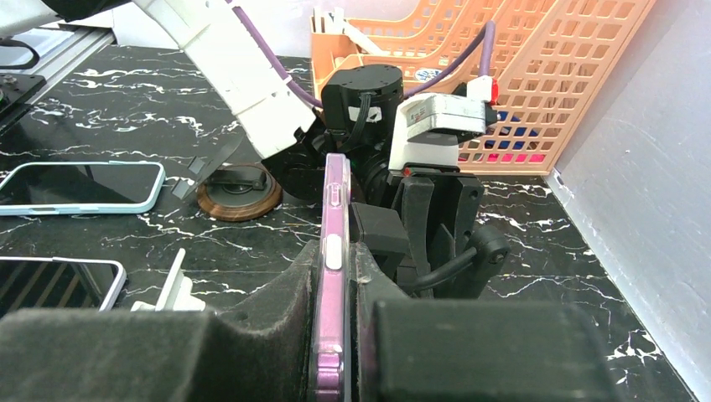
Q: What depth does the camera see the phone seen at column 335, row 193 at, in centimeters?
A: 15
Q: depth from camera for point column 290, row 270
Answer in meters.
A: 0.11
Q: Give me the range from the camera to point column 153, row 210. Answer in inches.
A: 15
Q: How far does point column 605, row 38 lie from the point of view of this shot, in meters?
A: 0.38
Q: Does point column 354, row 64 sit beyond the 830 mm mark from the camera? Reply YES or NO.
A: NO
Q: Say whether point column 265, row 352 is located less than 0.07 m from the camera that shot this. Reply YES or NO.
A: YES
